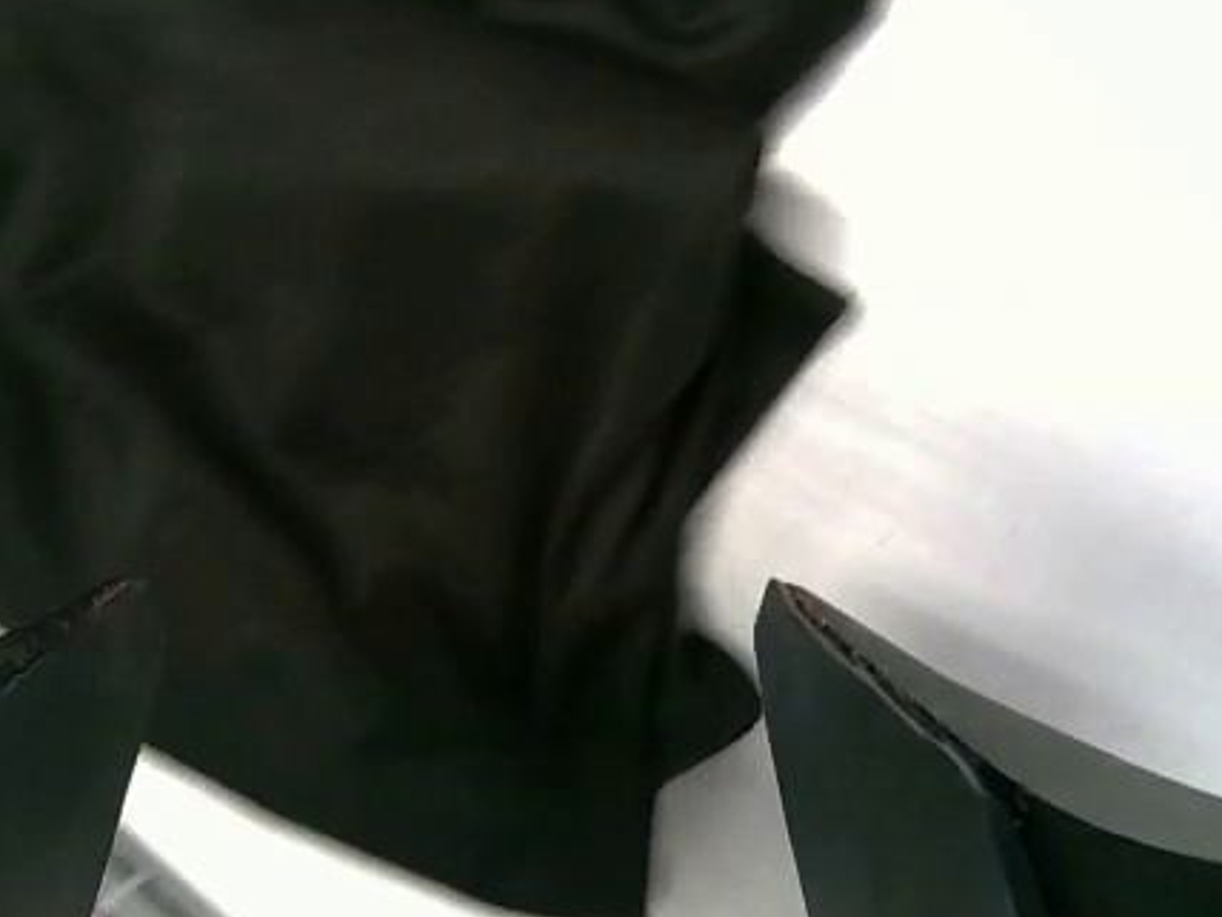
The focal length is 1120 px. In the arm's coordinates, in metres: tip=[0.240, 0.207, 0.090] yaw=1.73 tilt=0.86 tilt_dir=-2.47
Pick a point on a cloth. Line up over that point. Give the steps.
Cloth: pixel (346, 309)
Spot straight below the gripper: (659, 519)
Gap right in the picture ≈ -0.060 m
Gap up in the picture ≈ 0.038 m
Picture right, in the arm's axes = (cos(yaw), sin(yaw)) = (cos(1.73), sin(1.73)) = (-0.159, 0.987)
Picture up, in the arm's axes = (-sin(yaw), cos(yaw)) = (-0.987, -0.159)
Move = gap right · picture right + gap up · picture up = -0.060 · (-0.159, 0.987) + 0.038 · (-0.987, -0.159) = (-0.028, -0.065) m
Target = tip + move = (0.240, 0.207) + (-0.028, -0.065) = (0.212, 0.142) m
Distance to move = √((-0.028)² + (-0.065)²) = 0.071 m
Lined up to begin with (within 0.02 m)? 0.071 ≥ 0.02, so no
